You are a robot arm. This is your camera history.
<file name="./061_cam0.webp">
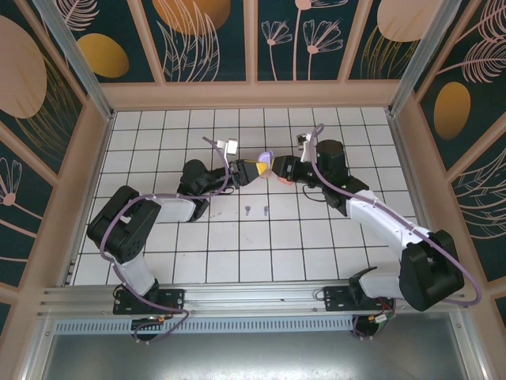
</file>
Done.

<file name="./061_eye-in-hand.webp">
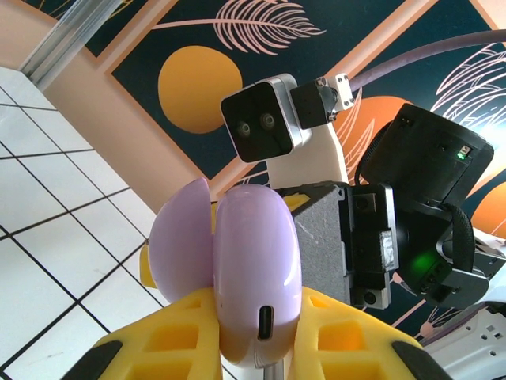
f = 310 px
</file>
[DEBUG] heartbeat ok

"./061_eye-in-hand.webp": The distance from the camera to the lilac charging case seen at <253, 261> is 3 inches.
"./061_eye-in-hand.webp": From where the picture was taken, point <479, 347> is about 15 inches away.
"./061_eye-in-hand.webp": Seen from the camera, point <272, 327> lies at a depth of 3 inches.
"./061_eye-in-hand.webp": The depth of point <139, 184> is 27 inches.
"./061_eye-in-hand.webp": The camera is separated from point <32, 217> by 14 inches.
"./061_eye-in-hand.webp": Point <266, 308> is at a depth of 3 inches.
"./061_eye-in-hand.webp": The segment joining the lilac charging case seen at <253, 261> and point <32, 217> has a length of 16 inches.
